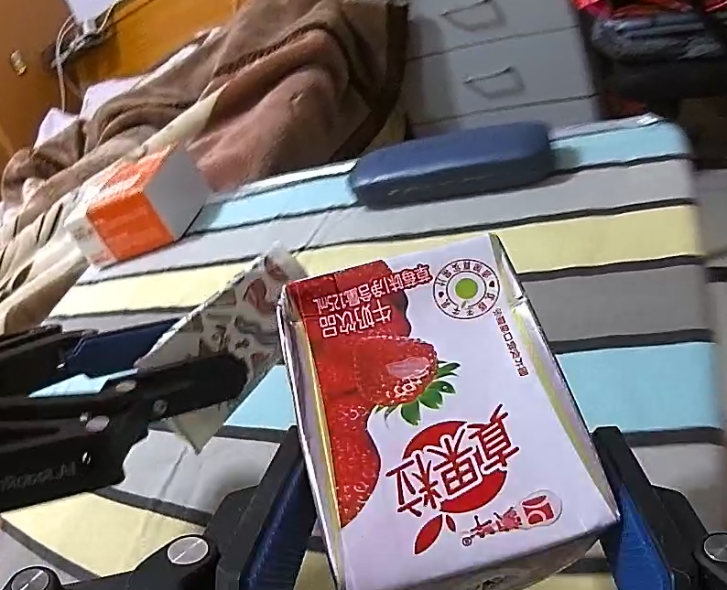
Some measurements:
From point (244,407), how far is point (721,170) (centimetres)?
=> 114.4 centimeters
Ranking point (534,272) and point (359,510) by distance from the camera, which comes out farther?
=> My answer is point (534,272).
Point (388,397) is how far from point (494,433) (centimetres)?
=> My estimate is 2.1 centimeters.
Point (388,397) is it farther from camera than point (244,407)? True or false?
=> false
Range to point (601,449) (centimetres)?
=> Roughly 9.9 centimeters from the viewpoint.
Depth reading at point (721,170) (centimetres)?
=> 101.4 centimeters or so.
Estimate how far from the lens point (494,433) is. Measure in centimetres.
=> Point (494,433) sits about 9.7 centimeters away.
how far apart point (534,272) and point (359,510)
Measure in centimetres.
=> That's roughly 21.4 centimeters.
